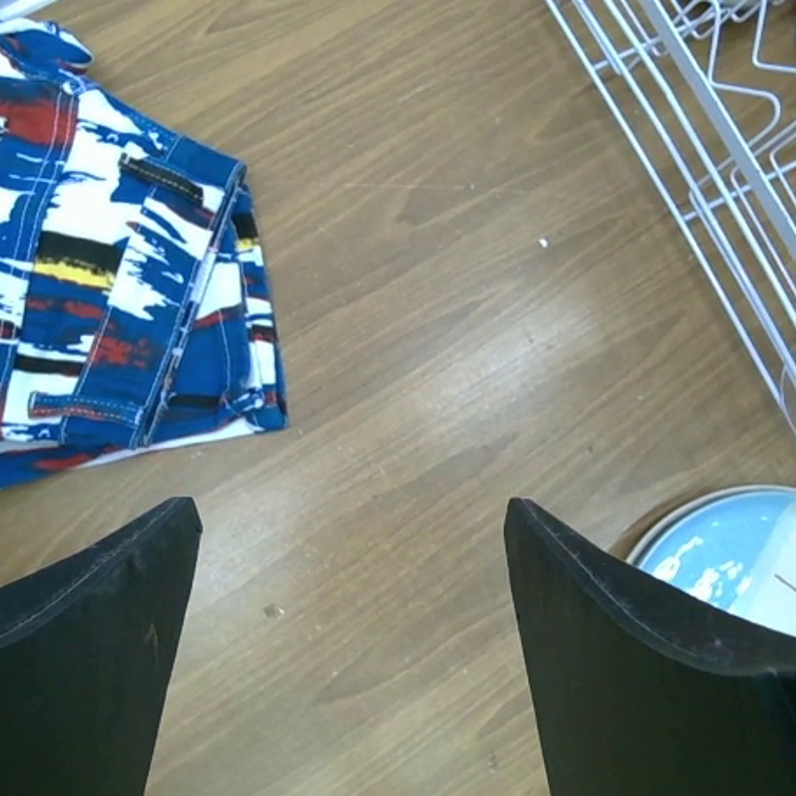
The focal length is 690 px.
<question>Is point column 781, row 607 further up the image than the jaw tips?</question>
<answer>No.</answer>
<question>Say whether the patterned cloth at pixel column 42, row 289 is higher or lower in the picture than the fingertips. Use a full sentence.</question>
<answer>In the picture, the patterned cloth at pixel column 42, row 289 appears higher than the fingertips.</answer>
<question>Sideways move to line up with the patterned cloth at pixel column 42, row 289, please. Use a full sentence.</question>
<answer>The lateral shift required before the jaws line up with the patterned cloth is 17.2 cm left.</answer>
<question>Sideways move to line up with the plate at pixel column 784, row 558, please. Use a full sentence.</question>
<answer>The lateral shift required before the jaws line up with the plate at pixel column 784, row 558 is 24.5 cm right.</answer>
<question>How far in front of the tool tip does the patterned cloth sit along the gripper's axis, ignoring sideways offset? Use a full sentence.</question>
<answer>The along-axis distance from the fingertips to the patterned cloth works out to 20.7 cm.</answer>
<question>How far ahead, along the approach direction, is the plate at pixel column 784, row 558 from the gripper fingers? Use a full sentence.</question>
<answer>Along the tool axis, the plate at pixel column 784, row 558 sits beyond the tool tip by 11.6 cm.</answer>
